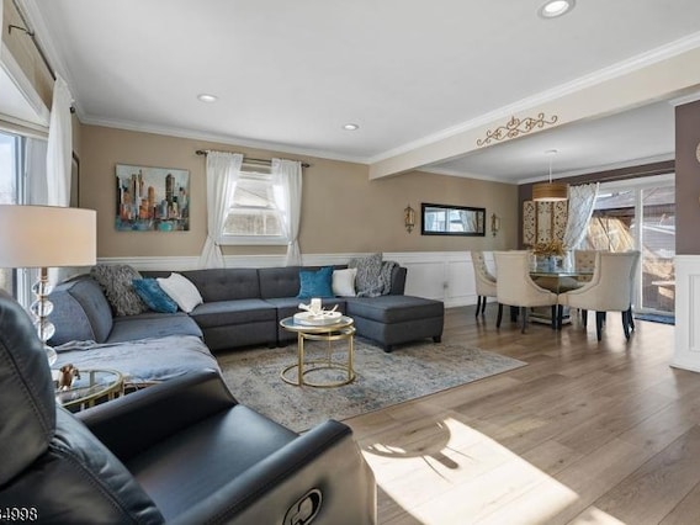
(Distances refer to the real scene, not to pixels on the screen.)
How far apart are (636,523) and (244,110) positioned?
4052 millimetres

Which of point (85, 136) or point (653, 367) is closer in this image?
point (653, 367)

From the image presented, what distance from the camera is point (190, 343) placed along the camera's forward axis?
2.56m

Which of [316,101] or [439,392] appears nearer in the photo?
[439,392]

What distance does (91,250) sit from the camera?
5.81 feet

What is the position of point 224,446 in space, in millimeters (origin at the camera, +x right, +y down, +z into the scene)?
(-407, 603, 1295)

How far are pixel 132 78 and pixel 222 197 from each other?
5.57 ft

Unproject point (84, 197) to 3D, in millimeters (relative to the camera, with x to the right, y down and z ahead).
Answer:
(-2703, -660, 4098)

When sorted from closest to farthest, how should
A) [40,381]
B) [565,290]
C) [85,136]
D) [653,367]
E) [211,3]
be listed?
[40,381]
[211,3]
[653,367]
[85,136]
[565,290]

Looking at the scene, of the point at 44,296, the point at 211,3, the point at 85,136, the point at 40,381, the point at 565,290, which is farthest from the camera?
the point at 565,290

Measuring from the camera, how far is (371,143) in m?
4.99

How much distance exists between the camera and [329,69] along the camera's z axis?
2958 mm

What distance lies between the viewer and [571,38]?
2446 millimetres

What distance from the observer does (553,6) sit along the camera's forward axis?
83.7 inches

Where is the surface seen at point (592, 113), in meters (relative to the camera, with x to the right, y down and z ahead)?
(1.88, -1.15, 2.96)

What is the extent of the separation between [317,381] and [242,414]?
162cm

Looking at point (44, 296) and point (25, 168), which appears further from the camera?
point (25, 168)

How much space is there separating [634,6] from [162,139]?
4.37 meters

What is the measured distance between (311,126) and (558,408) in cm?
354

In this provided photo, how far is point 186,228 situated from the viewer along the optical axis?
461cm

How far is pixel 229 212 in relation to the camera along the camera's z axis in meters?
4.89

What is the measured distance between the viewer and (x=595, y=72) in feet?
9.40

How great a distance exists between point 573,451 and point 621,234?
5.50 m
